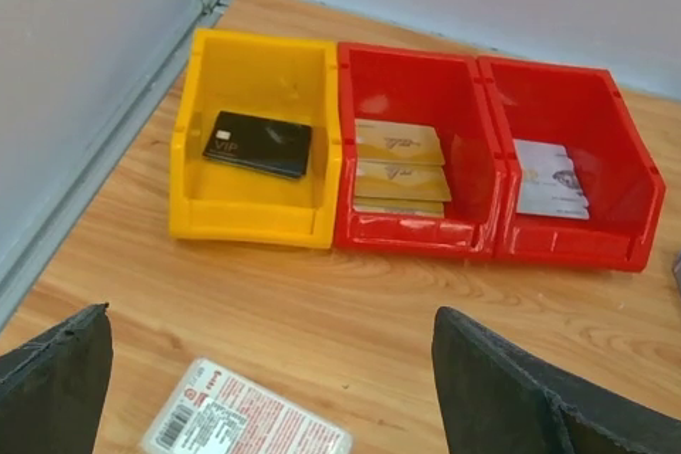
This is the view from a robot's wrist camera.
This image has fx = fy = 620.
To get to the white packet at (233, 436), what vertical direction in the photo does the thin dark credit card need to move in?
down
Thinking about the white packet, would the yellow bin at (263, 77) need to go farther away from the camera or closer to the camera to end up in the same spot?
closer
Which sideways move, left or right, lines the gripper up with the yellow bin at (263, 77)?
left
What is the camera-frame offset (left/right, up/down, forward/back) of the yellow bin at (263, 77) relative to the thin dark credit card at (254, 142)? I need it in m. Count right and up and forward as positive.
[0.007, 0.056, -0.003]
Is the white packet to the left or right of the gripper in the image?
left
